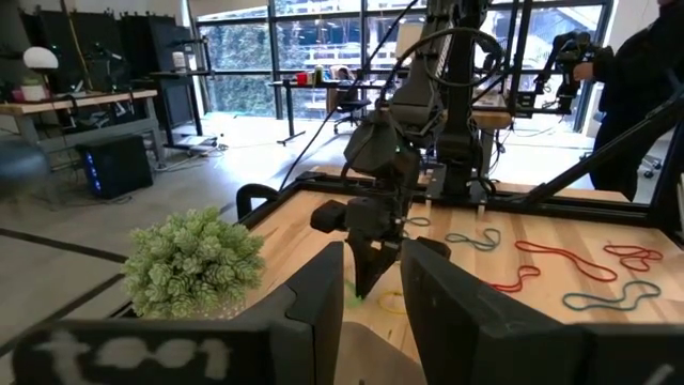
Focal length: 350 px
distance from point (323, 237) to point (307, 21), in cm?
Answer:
458.8 centimetres
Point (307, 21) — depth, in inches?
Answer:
178.6 inches
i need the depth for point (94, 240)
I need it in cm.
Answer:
243.0 centimetres
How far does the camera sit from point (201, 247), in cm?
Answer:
35.3 centimetres
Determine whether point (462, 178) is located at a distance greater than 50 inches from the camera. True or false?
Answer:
false
